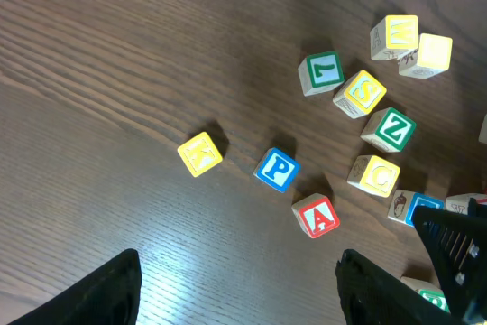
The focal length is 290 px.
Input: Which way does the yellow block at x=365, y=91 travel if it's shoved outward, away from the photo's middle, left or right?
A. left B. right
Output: B
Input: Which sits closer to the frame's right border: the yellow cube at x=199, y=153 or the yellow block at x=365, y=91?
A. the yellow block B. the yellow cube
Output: A
